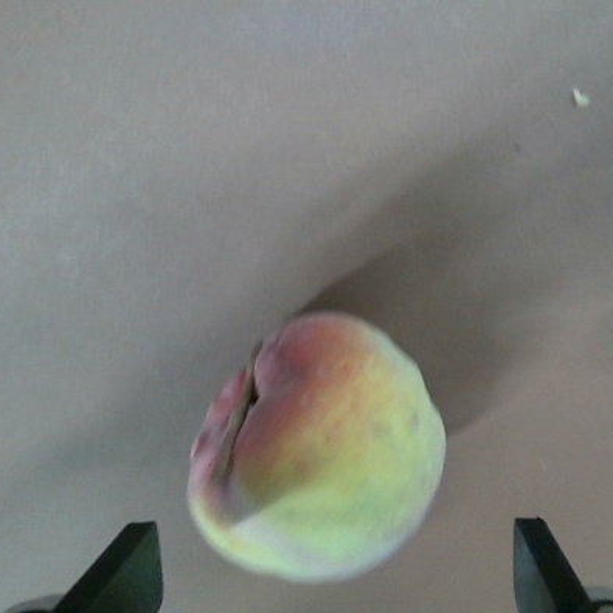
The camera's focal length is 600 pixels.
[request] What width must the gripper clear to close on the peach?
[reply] ~79mm.
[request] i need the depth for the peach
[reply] ~160mm.
